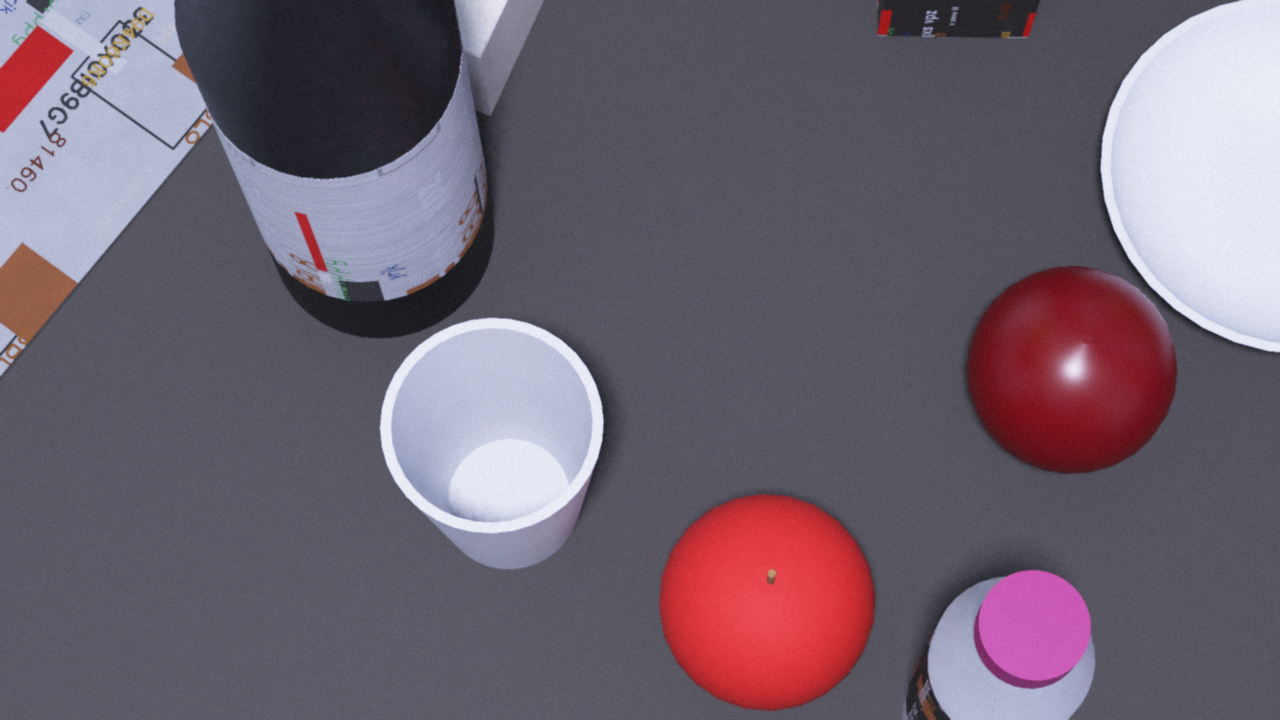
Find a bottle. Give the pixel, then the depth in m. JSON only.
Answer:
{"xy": [1006, 654], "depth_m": 0.707}

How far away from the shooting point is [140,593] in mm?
865

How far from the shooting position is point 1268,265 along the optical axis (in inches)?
35.02

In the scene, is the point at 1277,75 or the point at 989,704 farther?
the point at 1277,75

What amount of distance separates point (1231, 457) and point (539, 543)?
23.4 centimetres

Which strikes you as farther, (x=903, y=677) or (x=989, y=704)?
(x=903, y=677)

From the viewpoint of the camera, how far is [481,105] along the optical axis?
90.5 centimetres

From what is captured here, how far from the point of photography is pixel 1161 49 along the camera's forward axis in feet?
2.902

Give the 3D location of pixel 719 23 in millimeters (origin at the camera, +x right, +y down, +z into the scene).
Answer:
(28, -117, 922)

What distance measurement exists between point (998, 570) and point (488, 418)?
0.174 m

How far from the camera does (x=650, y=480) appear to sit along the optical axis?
87.4 cm

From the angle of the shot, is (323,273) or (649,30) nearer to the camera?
(323,273)

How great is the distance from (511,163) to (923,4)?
0.150 m

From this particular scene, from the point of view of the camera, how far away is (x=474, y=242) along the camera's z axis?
0.860 m

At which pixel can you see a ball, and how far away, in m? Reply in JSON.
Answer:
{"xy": [1071, 370], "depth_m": 0.816}

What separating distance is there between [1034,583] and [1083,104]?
252 millimetres

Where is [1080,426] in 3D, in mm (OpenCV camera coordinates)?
(137, 21, 820)

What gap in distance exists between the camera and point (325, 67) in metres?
0.694

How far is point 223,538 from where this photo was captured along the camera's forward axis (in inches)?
34.24
